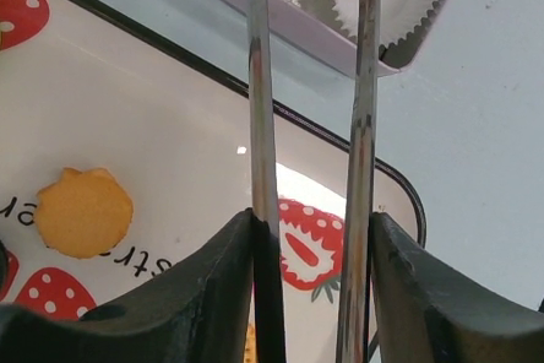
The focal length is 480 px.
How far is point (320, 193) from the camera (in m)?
0.27
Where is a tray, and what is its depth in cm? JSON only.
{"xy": [86, 90], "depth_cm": 22.8}
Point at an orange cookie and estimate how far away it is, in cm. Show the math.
Position in the image: (83, 213)
Opposite edges: (48, 244), (116, 183)
Span in the image = √((116 - 48)² + (244 - 183)²) = 91 px
True span ≈ 4.0 cm
Distance from the camera = focal length · true span / span in the image = 480 · 4.0 / 91 = 21.1 cm
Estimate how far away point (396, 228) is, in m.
0.13
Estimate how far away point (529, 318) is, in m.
0.07
